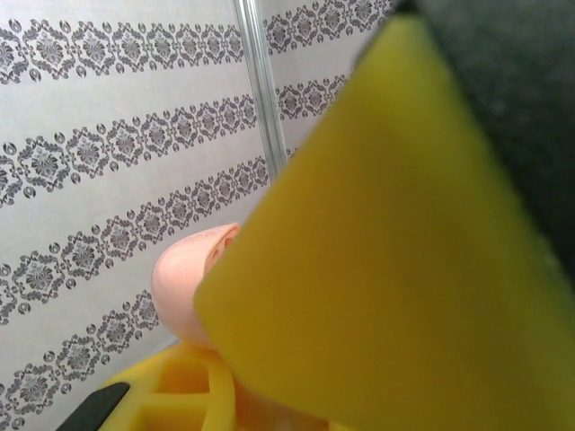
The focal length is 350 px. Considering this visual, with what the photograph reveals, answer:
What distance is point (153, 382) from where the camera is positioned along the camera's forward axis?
62mm

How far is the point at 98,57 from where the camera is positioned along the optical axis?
500 mm

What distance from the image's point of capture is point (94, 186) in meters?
0.51

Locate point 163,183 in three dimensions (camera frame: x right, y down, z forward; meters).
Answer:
(-0.199, -0.059, 0.599)

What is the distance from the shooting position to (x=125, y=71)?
0.53m

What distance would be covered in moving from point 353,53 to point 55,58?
47.5cm

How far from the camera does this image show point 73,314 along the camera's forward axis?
1.606 ft

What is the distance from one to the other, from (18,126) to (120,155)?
134 mm

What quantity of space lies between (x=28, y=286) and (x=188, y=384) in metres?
0.48

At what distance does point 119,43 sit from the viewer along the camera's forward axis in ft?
1.71

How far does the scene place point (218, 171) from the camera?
0.70 metres

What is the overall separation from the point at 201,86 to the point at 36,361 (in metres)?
0.50

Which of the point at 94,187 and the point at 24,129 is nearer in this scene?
the point at 24,129

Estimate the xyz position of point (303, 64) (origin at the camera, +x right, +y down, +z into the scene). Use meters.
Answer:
(0.044, -0.309, 0.705)

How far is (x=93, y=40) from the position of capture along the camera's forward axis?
19.42 inches

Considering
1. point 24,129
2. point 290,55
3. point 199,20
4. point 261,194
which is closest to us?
point 24,129

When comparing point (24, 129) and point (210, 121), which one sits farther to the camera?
point (210, 121)

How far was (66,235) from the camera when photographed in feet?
1.57

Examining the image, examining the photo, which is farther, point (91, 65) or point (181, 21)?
point (181, 21)

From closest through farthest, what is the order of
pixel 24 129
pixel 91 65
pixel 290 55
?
pixel 24 129
pixel 91 65
pixel 290 55

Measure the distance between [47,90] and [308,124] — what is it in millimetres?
471

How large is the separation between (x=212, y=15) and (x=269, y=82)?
166 mm

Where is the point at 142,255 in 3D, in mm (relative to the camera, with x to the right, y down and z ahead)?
(-226, 60, 574)
